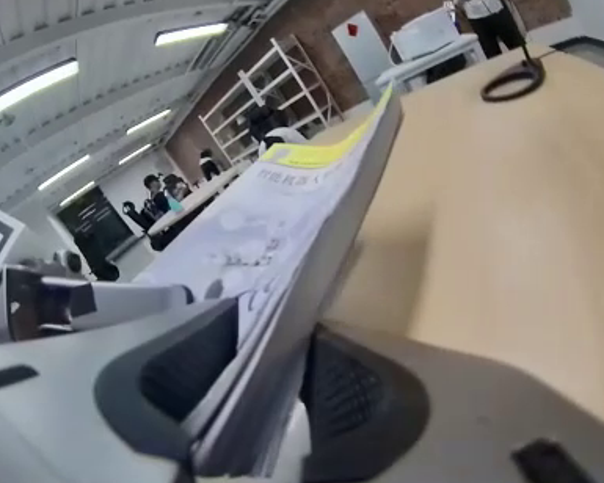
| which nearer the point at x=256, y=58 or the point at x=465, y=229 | The point at x=465, y=229. |
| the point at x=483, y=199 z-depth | 0.24 m. |
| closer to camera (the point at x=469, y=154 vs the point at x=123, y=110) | The point at x=469, y=154. |
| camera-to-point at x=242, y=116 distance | 4.24 m. |
